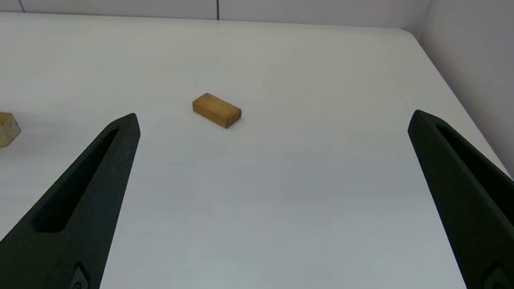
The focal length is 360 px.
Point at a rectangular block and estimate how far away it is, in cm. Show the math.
Location: (209, 105)
Edges: (196, 99), (237, 120)
Size in the image = sqrt((237 - 196)**2 + (120 - 99)**2) = 46 px
True size ~ 5.9 cm
Depth = focal length * true size / size in the image = 360 * 5.9 / 46 = 46.2 cm
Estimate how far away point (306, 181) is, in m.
0.375
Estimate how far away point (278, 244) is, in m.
0.317
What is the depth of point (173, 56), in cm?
57.1
